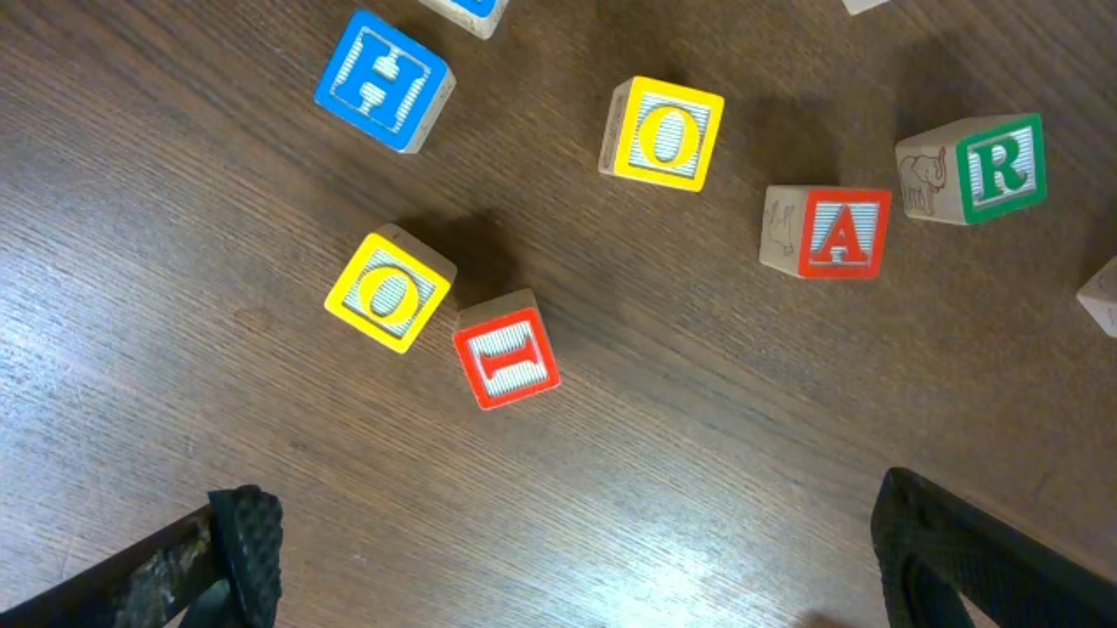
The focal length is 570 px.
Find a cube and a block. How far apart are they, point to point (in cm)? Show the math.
Cube: pixel (971, 164), depth ≈ 18.7 cm
Block: pixel (665, 116), depth ≈ 17.6 cm
Difference across the image ≈ 10.5 cm
Depth difference = 18.7 - 17.6 = 1.1 cm
Total distance = √(difference across the image² + depth difference²) = √(10.5² + 1.1²) = 10.6 cm
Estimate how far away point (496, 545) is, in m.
0.244
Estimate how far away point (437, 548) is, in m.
0.242
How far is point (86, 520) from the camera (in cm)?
22.4
